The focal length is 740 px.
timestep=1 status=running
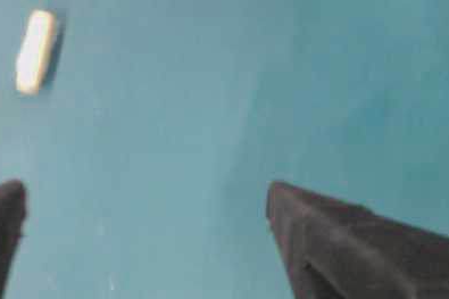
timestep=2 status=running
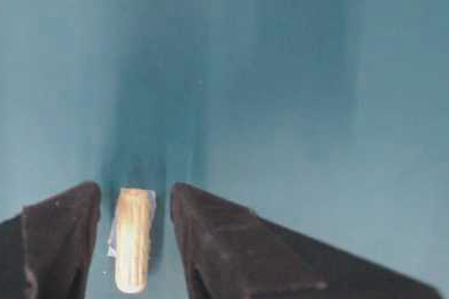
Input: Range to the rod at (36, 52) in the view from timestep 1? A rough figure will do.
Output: I'd say 25 cm.
